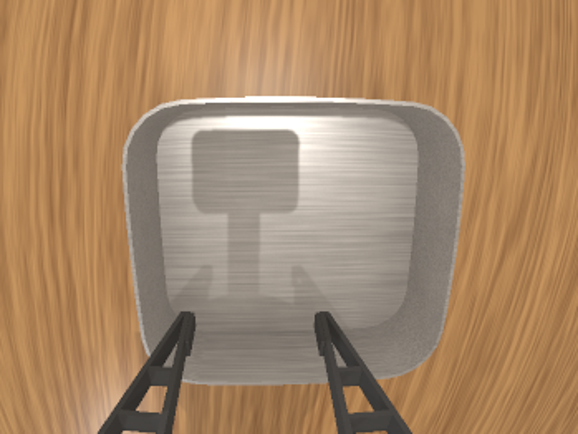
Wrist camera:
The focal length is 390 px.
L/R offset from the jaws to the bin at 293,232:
0.024 meters to the right
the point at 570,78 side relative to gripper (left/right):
right
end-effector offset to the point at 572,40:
0.236 meters to the right, 0.132 meters up and 0.128 meters forward
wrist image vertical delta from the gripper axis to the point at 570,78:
0.102 meters up
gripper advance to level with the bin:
0.100 meters
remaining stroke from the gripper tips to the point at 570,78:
0.122 meters
